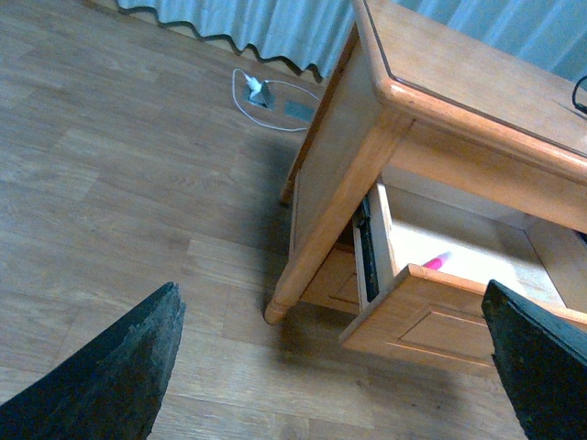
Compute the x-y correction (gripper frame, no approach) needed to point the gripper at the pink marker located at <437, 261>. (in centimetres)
You'd move 19.1 cm right and 22.7 cm down.
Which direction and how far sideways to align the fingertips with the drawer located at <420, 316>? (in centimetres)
From here, 11.7 cm right.
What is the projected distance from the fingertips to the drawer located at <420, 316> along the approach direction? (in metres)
Close to 0.187 m.
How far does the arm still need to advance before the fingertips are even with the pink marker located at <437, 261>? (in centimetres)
Roughly 33.4 cm ahead of the tips.
